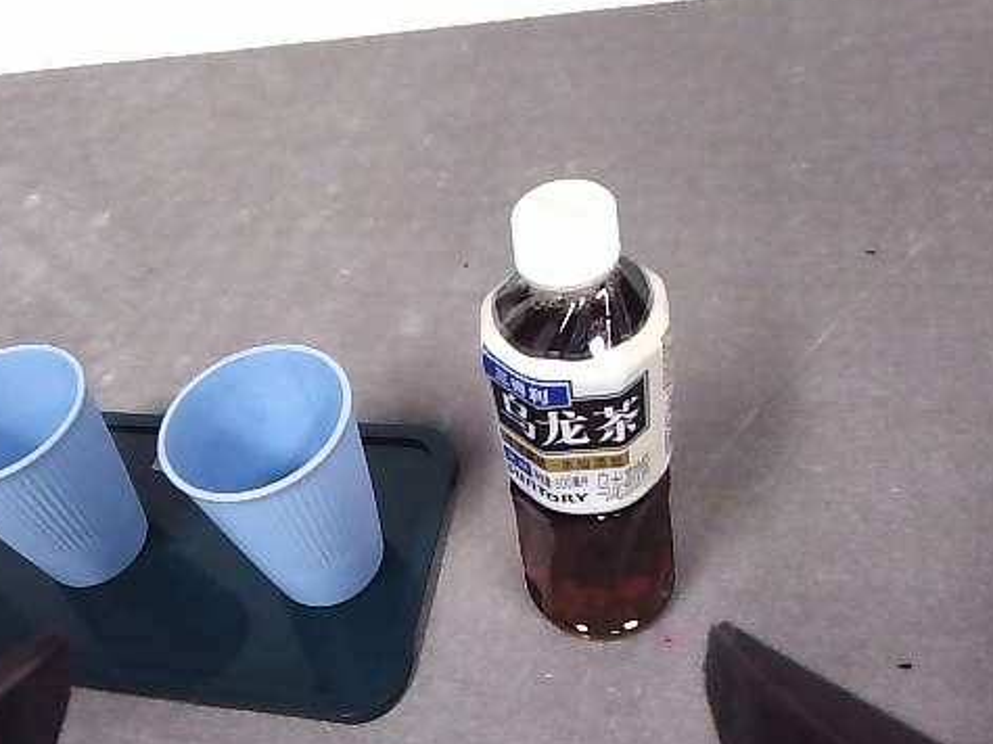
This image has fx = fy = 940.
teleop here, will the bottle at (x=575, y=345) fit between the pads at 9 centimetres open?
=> yes
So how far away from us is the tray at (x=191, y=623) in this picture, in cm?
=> Estimated at 44.9 centimetres.
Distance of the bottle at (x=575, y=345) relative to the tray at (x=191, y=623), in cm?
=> Estimated: 25.6 centimetres.
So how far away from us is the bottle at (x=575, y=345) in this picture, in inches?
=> Roughly 10.9 inches from the viewpoint.
